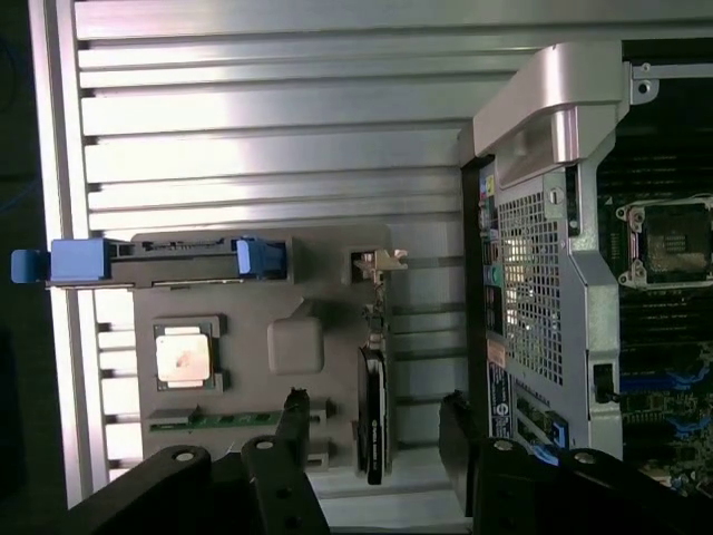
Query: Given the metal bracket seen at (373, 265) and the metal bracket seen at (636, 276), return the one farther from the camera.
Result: the metal bracket seen at (636, 276)
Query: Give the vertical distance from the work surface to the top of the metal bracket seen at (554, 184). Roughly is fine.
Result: roughly 0.15 meters
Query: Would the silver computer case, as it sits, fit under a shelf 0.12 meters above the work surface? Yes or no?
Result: no
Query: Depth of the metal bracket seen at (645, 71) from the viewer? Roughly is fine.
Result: roughly 0.21 meters
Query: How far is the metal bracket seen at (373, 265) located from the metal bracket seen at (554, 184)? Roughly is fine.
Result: roughly 0.11 meters
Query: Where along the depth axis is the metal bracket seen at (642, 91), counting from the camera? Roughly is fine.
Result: roughly 0.22 meters
